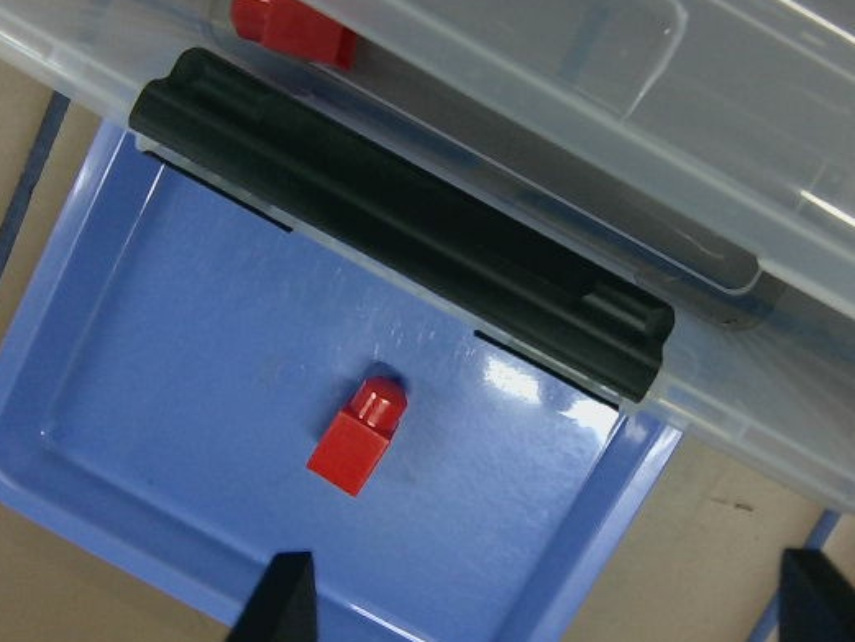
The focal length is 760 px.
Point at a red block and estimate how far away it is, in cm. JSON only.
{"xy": [353, 444], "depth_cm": 39.5}
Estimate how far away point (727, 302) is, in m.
0.40
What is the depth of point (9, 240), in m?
0.42
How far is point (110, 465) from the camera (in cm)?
43.3
